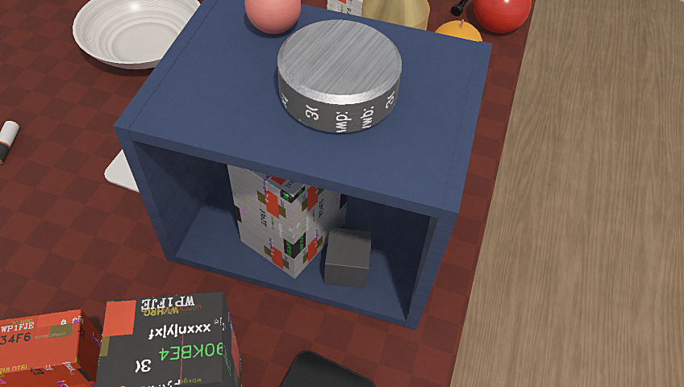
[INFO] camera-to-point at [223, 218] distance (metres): 0.556
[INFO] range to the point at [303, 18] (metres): 0.471
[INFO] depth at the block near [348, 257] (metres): 0.493
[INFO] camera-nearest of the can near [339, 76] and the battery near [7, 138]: can
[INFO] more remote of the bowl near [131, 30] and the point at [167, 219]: bowl near [131, 30]
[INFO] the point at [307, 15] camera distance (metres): 0.474
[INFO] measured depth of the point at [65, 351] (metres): 0.405
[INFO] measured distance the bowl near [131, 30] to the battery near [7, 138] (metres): 0.209
